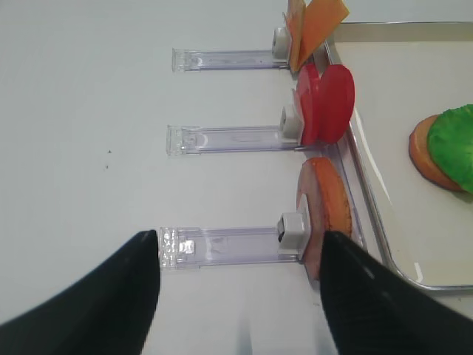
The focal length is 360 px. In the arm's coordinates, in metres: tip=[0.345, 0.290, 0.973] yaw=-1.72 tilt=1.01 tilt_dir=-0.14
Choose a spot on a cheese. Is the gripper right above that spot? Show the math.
Cheese: at (313, 26)
Going straight down, the gripper lands at: (242, 352)
Gap right in the picture ≈ 0.092 m
Gap up in the picture ≈ 0.341 m
Picture right, in the arm's axes = (cos(yaw), sin(yaw)) = (cos(-1.72), sin(-1.72)) = (-0.149, -0.989)
Picture up, in the arm's axes = (-sin(yaw), cos(yaw)) = (0.989, -0.149)
Move = gap right × picture right + gap up × picture up = 0.092 × (-0.149, -0.989) + 0.341 × (0.989, -0.149) = (0.324, -0.142) m
Target = tip + move = (0.345, 0.290) + (0.324, -0.142) = (0.669, 0.148) m
Length of the move = √(0.324² + (-0.142)²) = 0.354 m
Lined up (within 0.02 m)? 0.354 ≥ 0.02, so no
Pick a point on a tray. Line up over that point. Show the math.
Tray: at (384, 245)
Going straight down, the gripper lands at: (242, 352)
Gap right in the picture ≈ 0.132 m
Gap up in the picture ≈ 0.086 m
Picture right, in the arm's axes = (cos(yaw), sin(yaw)) = (cos(-1.72), sin(-1.72)) = (-0.149, -0.989)
Picture up, in the arm's axes = (-sin(yaw), cos(yaw)) = (0.989, -0.149)
Move = gap right × picture right + gap up × picture up = 0.132 × (-0.149, -0.989) + 0.086 × (0.989, -0.149) = (0.065, -0.143) m
Target = tip + move = (0.345, 0.290) + (0.065, -0.143) = (0.410, 0.147) m
Length of the move = √(0.065² + (-0.143)²) = 0.157 m
Lined up already (within 0.02 m)? 0.157 ≥ 0.02, so no
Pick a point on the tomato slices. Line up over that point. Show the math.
Tomato slices: at (324, 103)
Going straight down, the gripper lands at: (242, 352)
Gap right in the picture ≈ 0.084 m
Gap up in the picture ≈ 0.202 m
Picture right, in the arm's axes = (cos(yaw), sin(yaw)) = (cos(-1.72), sin(-1.72)) = (-0.149, -0.989)
Picture up, in the arm's axes = (-sin(yaw), cos(yaw)) = (0.989, -0.149)
Move = gap right × picture right + gap up × picture up = 0.084 × (-0.149, -0.989) + 0.202 × (0.989, -0.149) = (0.187, -0.113) m
Target = tip + move = (0.345, 0.290) + (0.187, -0.113) = (0.532, 0.177) m
Length of the move = √(0.187² + (-0.113)²) = 0.218 m
Lined up already (within 0.02 m)? 0.218 ≥ 0.02, so no
